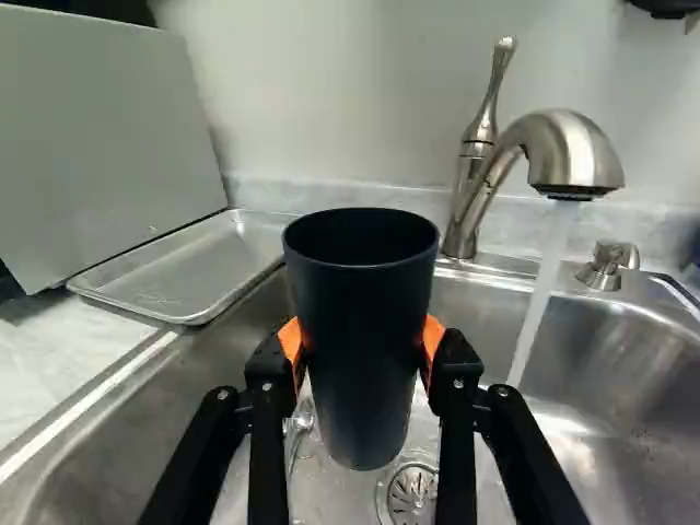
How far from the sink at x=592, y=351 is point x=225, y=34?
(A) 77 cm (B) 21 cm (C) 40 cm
A
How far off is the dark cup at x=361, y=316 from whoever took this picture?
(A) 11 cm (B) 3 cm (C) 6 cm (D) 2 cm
A
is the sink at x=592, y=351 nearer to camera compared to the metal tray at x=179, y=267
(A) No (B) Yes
B
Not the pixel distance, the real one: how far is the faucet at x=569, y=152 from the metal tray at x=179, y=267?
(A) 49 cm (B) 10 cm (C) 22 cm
A
